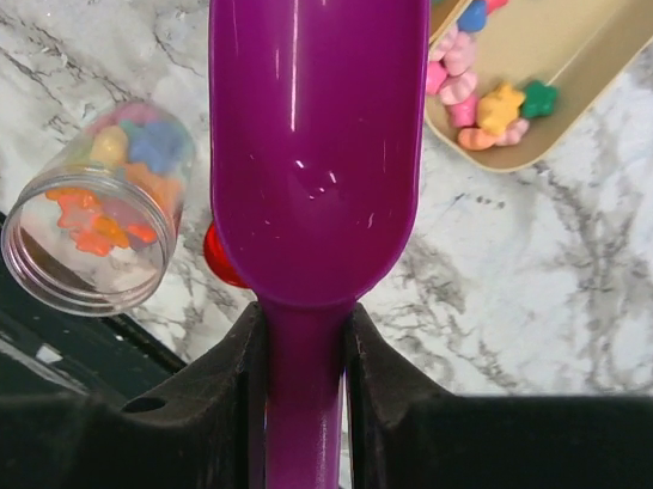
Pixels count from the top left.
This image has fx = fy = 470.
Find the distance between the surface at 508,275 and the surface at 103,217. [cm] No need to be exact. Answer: 31
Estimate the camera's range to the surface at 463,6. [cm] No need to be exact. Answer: 23
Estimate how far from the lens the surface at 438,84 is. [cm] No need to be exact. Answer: 27
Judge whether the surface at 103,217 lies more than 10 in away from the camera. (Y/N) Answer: N
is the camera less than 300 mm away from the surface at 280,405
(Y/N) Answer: Y
